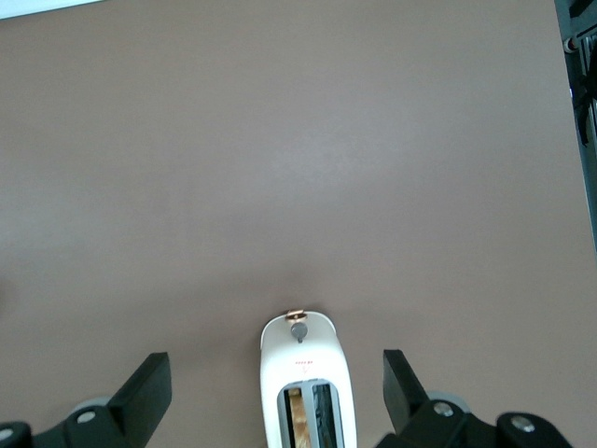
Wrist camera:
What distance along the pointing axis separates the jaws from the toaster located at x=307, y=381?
approx. 13.0 inches
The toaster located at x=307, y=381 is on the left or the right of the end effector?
right
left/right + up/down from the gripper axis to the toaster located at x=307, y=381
right by 0.9 inches; down by 8.0 inches
